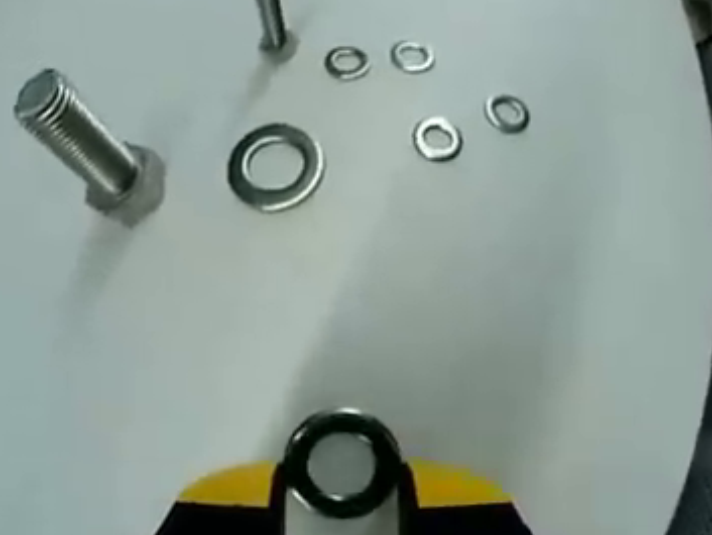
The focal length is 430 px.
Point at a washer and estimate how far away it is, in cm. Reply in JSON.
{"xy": [271, 200], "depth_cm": 15.1}
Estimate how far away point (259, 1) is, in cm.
13.9
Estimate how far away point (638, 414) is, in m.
0.128
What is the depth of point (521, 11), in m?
0.177
